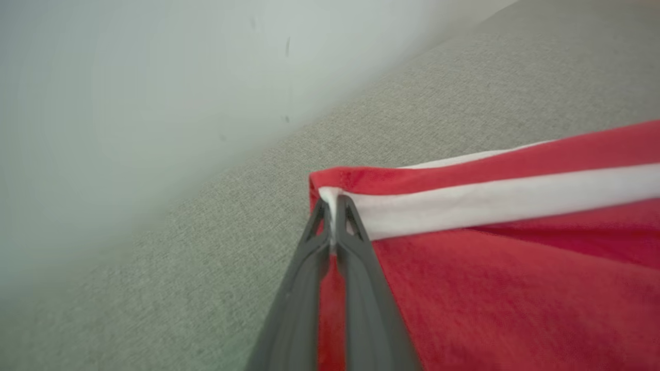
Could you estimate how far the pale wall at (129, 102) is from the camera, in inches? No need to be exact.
Approx. 8in.

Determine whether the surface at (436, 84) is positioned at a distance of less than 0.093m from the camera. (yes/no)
No.

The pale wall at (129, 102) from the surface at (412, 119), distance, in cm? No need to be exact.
Approx. 24cm.

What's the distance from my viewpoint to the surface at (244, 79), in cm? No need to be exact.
Approx. 26cm.

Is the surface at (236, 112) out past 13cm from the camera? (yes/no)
Yes.

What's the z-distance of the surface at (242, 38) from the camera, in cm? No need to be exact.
Approx. 24cm.

